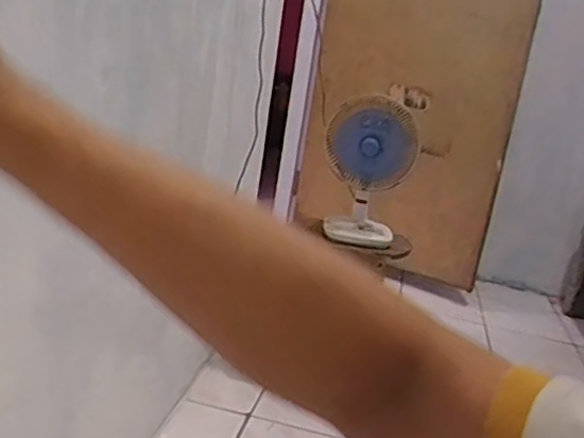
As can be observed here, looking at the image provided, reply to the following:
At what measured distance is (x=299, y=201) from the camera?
8.728 ft

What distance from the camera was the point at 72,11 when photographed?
0.700 m

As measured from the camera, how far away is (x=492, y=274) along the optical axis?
2484 millimetres

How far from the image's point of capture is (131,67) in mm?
862

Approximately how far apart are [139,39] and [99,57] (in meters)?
0.113

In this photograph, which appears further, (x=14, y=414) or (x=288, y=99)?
(x=288, y=99)

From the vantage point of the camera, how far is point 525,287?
2.508 meters

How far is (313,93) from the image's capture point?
249.7 cm

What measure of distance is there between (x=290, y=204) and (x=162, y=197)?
245.5 centimetres

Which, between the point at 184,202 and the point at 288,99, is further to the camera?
the point at 288,99

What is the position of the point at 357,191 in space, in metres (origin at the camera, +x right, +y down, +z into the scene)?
(0.161, -0.067, 1.527)

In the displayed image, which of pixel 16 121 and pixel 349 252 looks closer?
pixel 16 121

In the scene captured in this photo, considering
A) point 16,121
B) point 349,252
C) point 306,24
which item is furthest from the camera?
point 306,24

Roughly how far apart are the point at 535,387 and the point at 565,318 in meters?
2.252

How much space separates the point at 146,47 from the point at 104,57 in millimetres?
120

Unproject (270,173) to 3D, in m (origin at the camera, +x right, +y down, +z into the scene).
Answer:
(-0.095, -0.196, 2.698)

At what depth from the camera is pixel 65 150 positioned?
281mm

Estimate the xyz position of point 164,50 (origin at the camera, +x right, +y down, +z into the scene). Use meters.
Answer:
(-0.197, -0.259, 0.954)

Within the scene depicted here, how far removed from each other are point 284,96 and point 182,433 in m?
1.721

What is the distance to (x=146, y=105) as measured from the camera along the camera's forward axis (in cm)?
92.1

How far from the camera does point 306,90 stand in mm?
2535

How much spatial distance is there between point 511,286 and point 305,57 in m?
1.229

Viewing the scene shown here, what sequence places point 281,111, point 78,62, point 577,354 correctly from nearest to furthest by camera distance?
point 78,62 → point 577,354 → point 281,111
